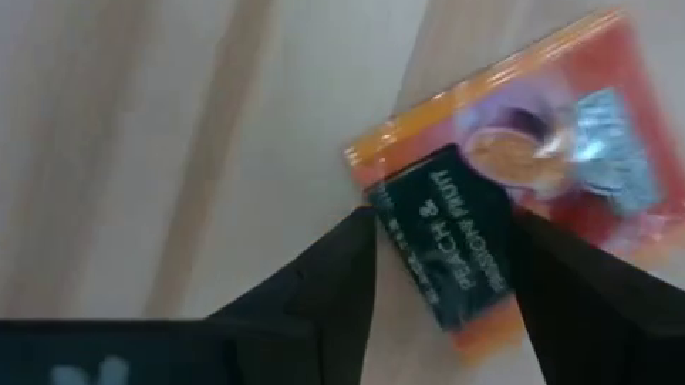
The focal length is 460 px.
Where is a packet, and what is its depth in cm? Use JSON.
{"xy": [543, 138], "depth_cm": 11.8}
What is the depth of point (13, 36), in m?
0.11
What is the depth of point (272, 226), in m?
0.12
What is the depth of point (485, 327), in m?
0.12
